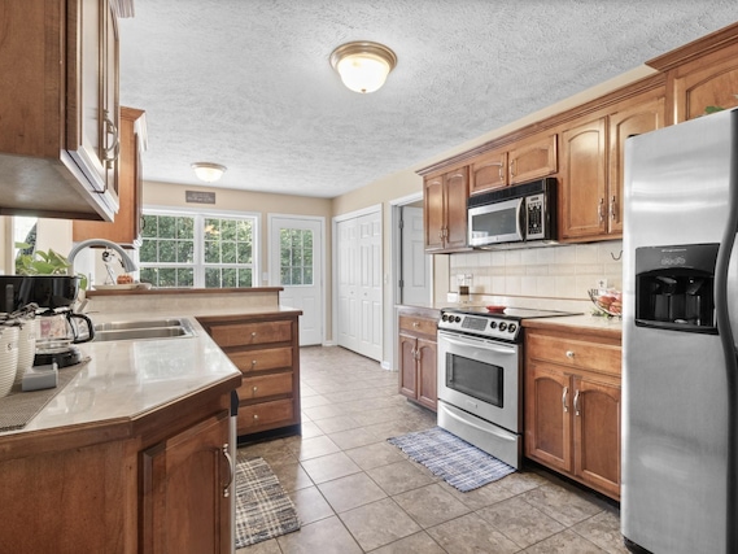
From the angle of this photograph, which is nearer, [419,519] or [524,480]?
[419,519]

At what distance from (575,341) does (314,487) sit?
1586 mm

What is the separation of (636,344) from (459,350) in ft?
4.20

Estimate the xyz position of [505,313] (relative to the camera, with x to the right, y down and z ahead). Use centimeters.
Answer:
(88, 24, 270)

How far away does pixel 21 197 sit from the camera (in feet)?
4.17

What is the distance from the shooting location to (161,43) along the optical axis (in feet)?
7.22

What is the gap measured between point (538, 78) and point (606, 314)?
4.96ft

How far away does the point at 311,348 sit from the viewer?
6.33 meters

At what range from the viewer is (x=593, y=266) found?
2768 mm

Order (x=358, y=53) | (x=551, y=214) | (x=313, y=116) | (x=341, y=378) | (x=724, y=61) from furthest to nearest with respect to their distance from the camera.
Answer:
(x=341, y=378), (x=313, y=116), (x=551, y=214), (x=358, y=53), (x=724, y=61)

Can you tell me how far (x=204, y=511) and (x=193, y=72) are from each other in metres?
2.46

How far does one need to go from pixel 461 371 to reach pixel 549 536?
1.16 m

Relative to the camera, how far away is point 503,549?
1.74 metres

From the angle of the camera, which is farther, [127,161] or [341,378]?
[341,378]

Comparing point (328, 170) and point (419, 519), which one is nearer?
point (419, 519)

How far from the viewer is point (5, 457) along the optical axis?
26.4 inches

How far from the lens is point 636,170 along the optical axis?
1674 millimetres

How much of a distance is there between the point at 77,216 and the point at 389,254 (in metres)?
3.75

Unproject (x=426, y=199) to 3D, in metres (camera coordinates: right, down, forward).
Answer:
(0.53, -0.72, 3.84)

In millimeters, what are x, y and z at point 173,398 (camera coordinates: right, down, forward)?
(-416, 259, 874)

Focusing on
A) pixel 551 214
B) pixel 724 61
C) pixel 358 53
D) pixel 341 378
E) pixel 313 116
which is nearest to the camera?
pixel 724 61

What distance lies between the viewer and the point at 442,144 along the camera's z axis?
3963 mm

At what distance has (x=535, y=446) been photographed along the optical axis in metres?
2.38
